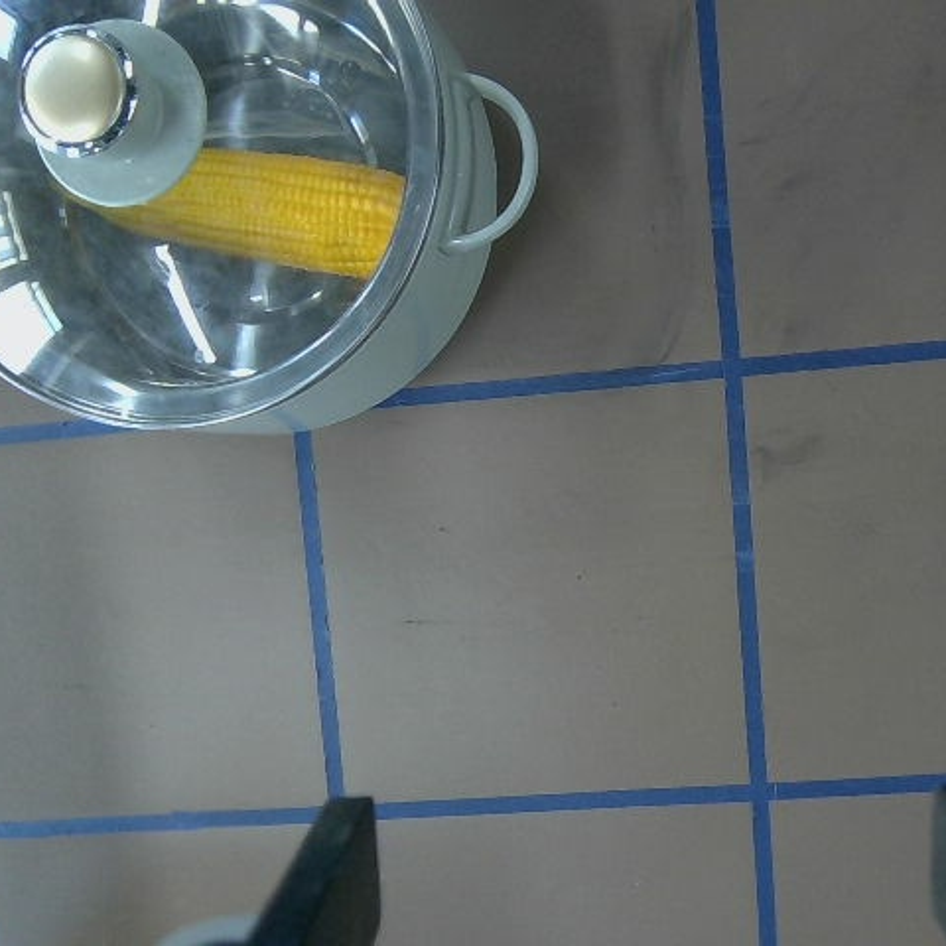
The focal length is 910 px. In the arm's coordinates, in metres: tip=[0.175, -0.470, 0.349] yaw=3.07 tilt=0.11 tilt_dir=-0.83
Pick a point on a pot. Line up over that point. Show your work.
Pot: at (87, 109)
Where the gripper would land: (653, 565)
Gap right in the image ≈ -0.194 m
Gap up in the image ≈ 0.186 m
Image right, in the arm's axes = (cos(yaw), sin(yaw)) = (cos(3.07), sin(3.07)) = (-0.997, 0.072)
Image up, in the arm's axes = (-sin(yaw), cos(yaw)) = (-0.072, -0.997)
Move = gap right · image right + gap up · image up = -0.194 · (-0.997, 0.072) + 0.186 · (-0.072, -0.997) = (0.180, -0.199) m
Goal = tip + move = (0.175, -0.470) + (0.180, -0.199) = (0.355, -0.669) m
Length of the move = √(0.180² + (-0.199)²) = 0.268 m
Already lined up (within 0.02 m)? 0.268 ≥ 0.02, so no
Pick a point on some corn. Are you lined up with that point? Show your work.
Corn: at (314, 215)
Where the gripper would land: (653, 565)
Gap right in the image ≈ -0.152 m
Gap up in the image ≈ 0.173 m
Image right, in the arm's axes = (cos(yaw), sin(yaw)) = (cos(3.07), sin(3.07)) = (-0.997, 0.072)
Image up, in the arm's axes = (-sin(yaw), cos(yaw)) = (-0.072, -0.997)
Move = gap right · image right + gap up · image up = -0.152 · (-0.997, 0.072) + 0.173 · (-0.072, -0.997) = (0.139, -0.183) m
Goal = tip + move = (0.175, -0.470) + (0.139, -0.183) = (0.314, -0.653) m
Length of the move = √(0.139² + (-0.183)²) = 0.230 m
Lined up (within 0.02 m)? 0.230 ≥ 0.02, so no
